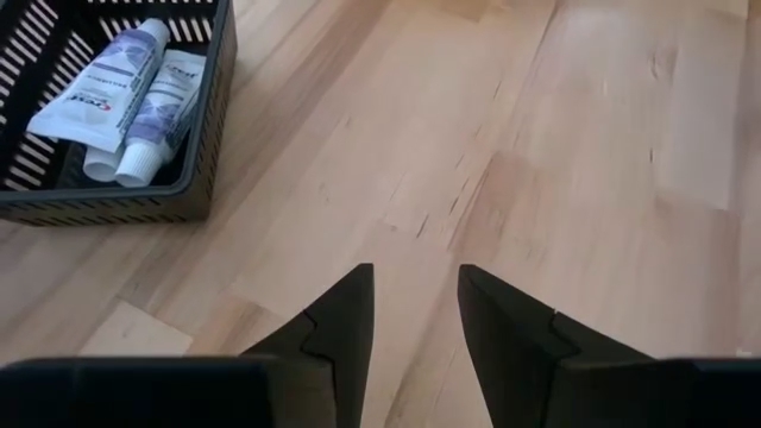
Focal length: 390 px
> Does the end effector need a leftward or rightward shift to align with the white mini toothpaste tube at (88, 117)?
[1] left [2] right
1
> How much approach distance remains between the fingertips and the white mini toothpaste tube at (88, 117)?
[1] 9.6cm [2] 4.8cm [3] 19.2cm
1
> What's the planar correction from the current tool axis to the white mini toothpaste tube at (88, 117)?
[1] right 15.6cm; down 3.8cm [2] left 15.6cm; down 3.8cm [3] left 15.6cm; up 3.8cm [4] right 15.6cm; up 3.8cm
3
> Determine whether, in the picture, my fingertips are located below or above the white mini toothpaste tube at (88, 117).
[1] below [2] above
1
